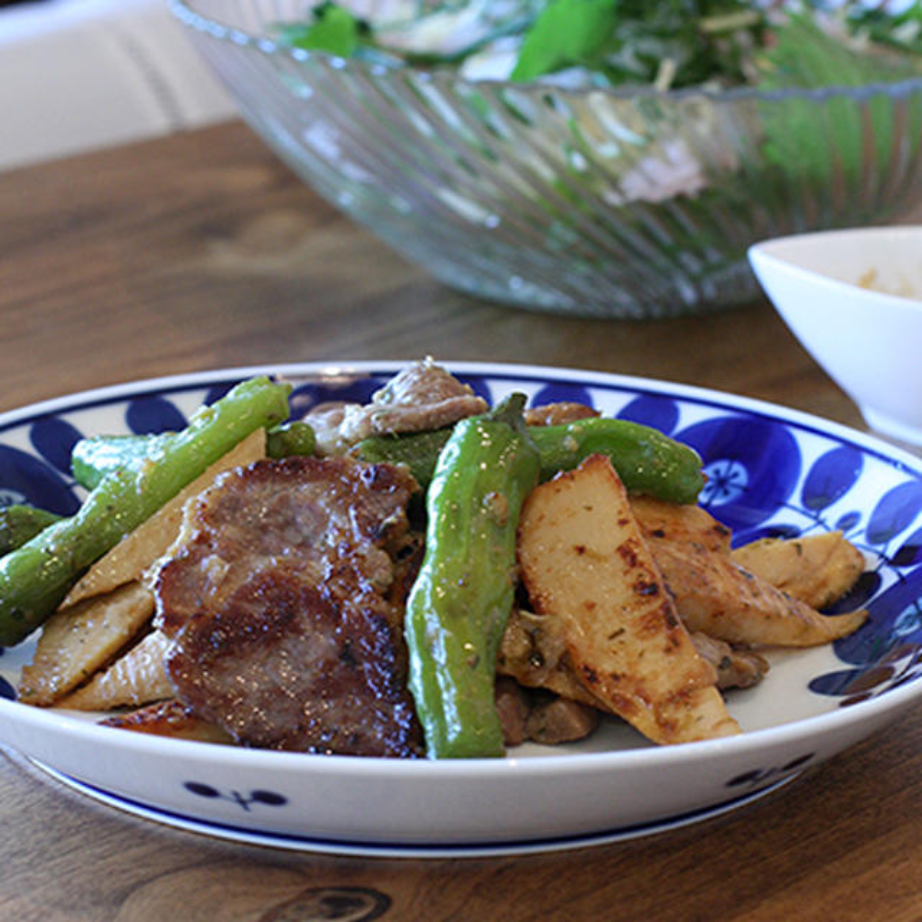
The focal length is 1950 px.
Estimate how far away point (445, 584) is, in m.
0.377
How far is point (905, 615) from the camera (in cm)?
42.6
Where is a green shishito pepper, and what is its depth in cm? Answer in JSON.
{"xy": [468, 579], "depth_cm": 38.0}
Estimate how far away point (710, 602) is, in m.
0.404
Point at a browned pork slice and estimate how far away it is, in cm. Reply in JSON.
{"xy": [294, 608], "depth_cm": 38.3}
